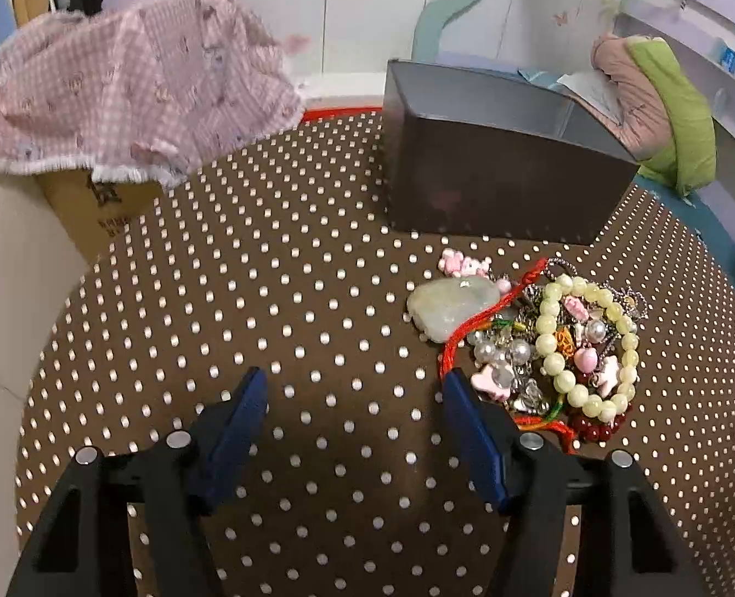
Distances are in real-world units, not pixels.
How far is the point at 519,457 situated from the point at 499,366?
6.1 cm

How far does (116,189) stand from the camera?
607mm

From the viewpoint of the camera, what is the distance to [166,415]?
0.364ft

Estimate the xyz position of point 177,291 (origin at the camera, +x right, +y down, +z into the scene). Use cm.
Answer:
(-9.2, -0.3, 14.5)

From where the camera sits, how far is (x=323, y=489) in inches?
4.07

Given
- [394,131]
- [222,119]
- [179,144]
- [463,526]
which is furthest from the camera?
[222,119]

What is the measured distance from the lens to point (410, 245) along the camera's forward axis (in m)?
0.172

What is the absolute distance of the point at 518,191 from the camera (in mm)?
152

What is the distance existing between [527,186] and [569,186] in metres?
0.026

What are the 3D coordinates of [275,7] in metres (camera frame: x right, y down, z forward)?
(-0.329, -1.072, 0.860)

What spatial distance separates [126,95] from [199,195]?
47.6 centimetres

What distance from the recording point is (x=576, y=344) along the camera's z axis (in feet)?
0.439

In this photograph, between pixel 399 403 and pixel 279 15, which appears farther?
pixel 279 15

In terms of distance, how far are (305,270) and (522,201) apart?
117mm

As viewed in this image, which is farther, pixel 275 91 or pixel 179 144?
pixel 275 91

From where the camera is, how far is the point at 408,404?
124mm

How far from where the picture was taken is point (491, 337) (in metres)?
0.137

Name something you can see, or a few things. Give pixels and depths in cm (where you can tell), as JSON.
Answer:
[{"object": "dark box", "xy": [498, 166], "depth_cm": 14.0}, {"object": "brown polka-dot tablecloth", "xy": [301, 292], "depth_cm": 15.0}, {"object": "red cord", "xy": [487, 314]}, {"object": "pale bead bracelet", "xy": [589, 347]}]
